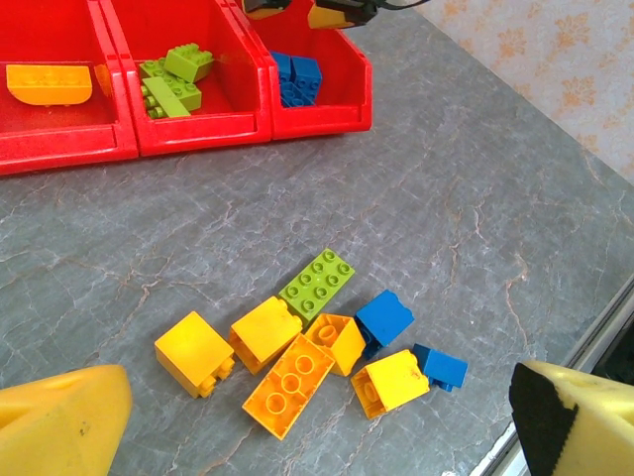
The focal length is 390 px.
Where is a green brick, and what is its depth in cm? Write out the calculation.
Position in the image: (324, 277)
Edge pixels: (302, 271), (329, 299)
Size in the image = sqrt((329 - 302)**2 + (299 - 271)**2) = 39 px
Real size ~ 3.0 cm
Depth = focal length * real size / size in the image = 390 * 3.0 / 39 = 30.0 cm
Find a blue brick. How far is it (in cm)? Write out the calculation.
Position in the image: (446, 371)
Edge pixels: (418, 361), (464, 379)
Size in the image = sqrt((464 - 418)**2 + (379 - 361)**2) = 49 px
Real size ~ 3.5 cm
Depth = focal length * real size / size in the image = 390 * 3.5 / 49 = 27.9 cm
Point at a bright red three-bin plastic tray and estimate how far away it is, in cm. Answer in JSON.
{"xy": [109, 37], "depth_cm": 32.2}
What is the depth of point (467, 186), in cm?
46.3
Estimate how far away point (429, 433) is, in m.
0.283
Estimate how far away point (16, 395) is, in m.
0.077
